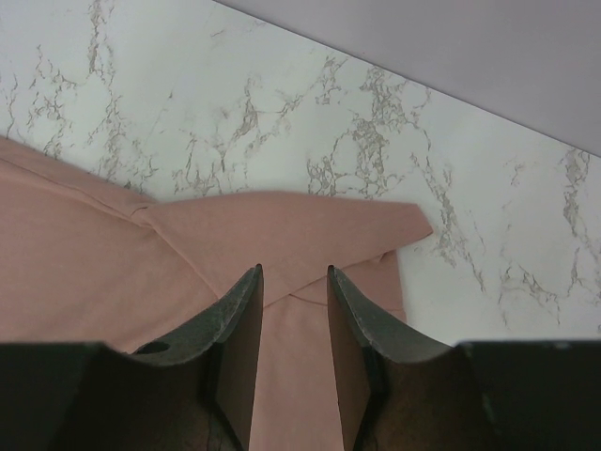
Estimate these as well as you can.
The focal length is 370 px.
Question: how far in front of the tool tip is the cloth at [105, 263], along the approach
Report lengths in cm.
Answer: About 8.9 cm.

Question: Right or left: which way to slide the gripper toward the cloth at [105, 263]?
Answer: Left.

